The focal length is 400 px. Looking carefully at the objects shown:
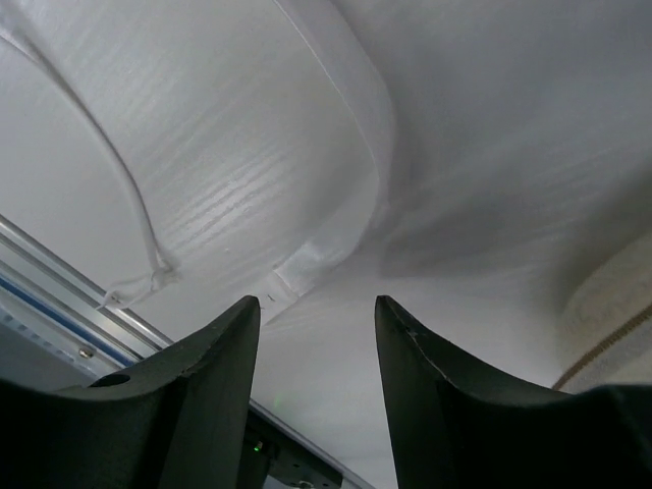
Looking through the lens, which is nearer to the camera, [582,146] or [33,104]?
[582,146]

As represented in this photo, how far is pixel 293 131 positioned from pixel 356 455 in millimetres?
279

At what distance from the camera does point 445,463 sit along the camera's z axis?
0.067 meters

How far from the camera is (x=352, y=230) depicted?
14.4cm

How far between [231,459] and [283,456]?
244mm

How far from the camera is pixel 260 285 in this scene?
0.183 meters

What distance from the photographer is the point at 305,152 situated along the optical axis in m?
0.125

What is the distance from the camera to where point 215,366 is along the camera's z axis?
0.286 ft

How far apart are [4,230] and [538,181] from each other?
0.818 ft

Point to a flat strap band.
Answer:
[341,219]

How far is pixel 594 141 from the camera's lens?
0.100 meters

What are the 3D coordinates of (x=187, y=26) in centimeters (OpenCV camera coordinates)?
(-3.7, -6.0, 10.7)

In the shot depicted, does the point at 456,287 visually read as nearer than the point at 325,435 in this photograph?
Yes

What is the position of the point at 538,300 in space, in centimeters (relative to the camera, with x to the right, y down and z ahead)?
(7.7, 1.9, 14.4)

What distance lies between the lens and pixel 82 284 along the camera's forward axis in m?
0.229

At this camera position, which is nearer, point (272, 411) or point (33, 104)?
point (33, 104)

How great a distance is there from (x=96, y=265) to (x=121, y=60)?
12.6 cm

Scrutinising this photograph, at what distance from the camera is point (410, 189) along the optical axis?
12.5 cm
